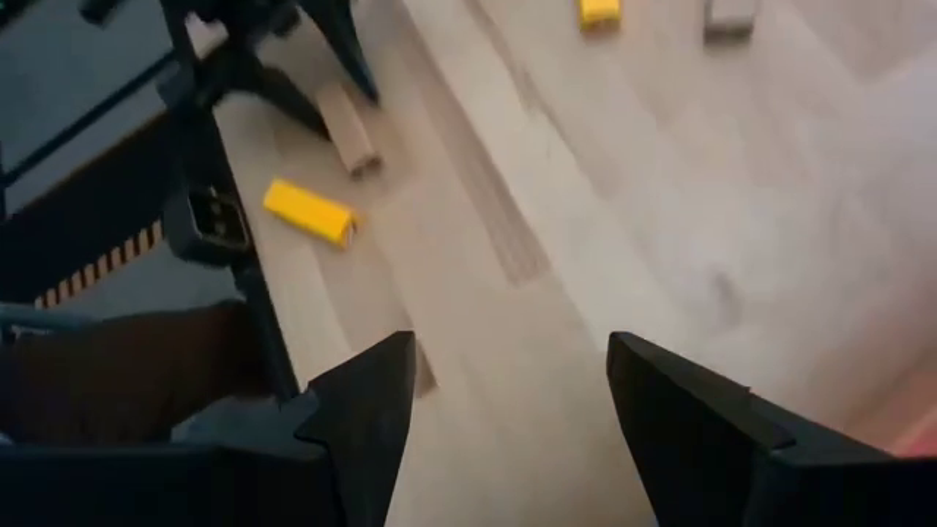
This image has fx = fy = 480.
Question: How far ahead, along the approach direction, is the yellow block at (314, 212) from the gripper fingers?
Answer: Around 21.7 centimetres to go.

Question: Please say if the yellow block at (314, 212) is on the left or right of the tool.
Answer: Left, as far as I can tell.

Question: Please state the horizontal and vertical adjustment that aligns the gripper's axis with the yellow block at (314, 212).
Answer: Move the gripper 11.7 centimetres left and 2.3 centimetres down.

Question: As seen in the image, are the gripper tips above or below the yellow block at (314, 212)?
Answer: In the image, the gripper tips are below the yellow block at (314, 212).

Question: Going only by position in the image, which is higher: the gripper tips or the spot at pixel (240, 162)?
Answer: The spot at pixel (240, 162) is higher in the image.

